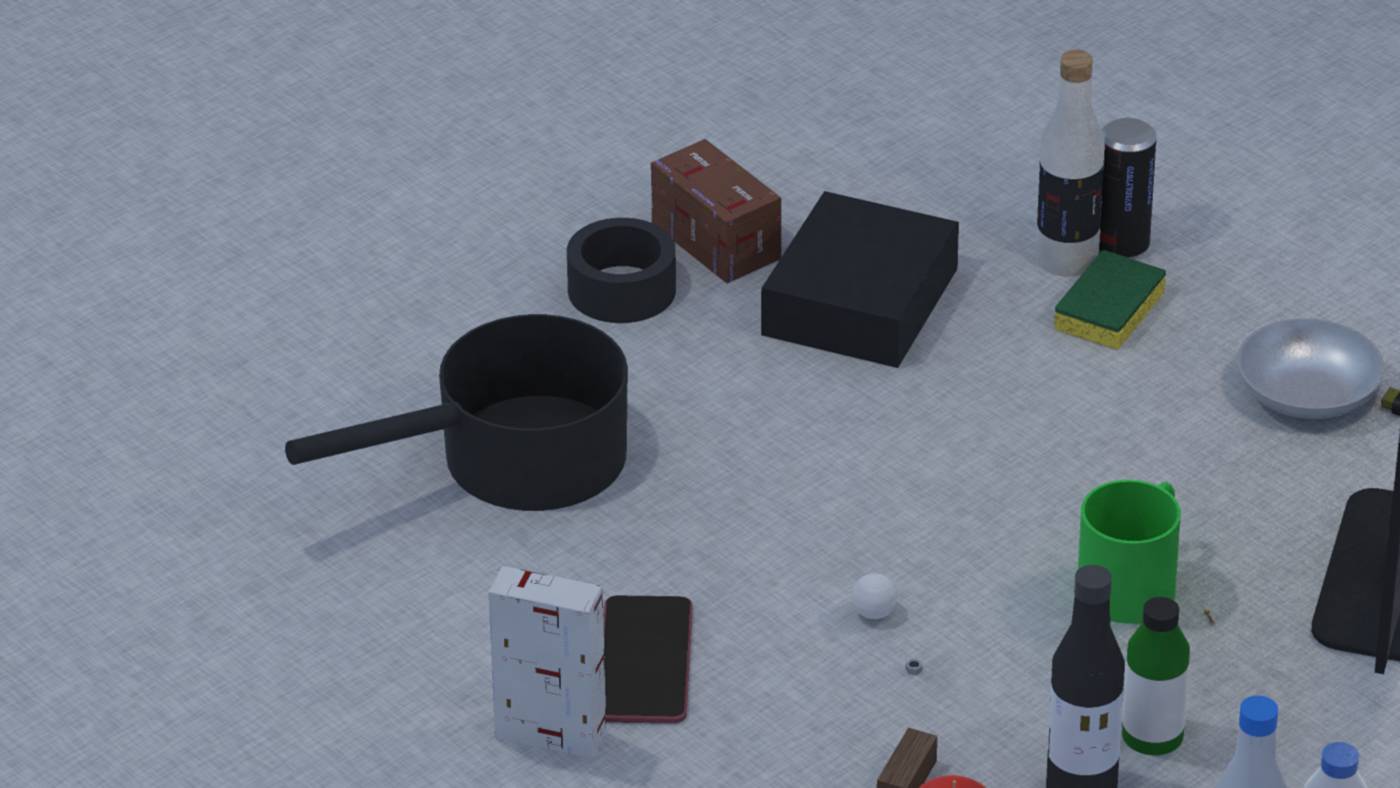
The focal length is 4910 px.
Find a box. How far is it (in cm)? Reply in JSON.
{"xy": [860, 279], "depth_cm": 457.8}
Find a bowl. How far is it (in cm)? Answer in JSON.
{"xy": [1310, 367], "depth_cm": 455.5}
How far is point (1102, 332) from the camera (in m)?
4.58
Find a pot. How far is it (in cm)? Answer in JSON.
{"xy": [515, 414], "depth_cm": 450.9}
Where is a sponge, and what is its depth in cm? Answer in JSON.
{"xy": [1109, 299], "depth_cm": 460.1}
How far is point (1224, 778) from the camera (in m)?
3.89
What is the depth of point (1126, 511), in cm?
431.0
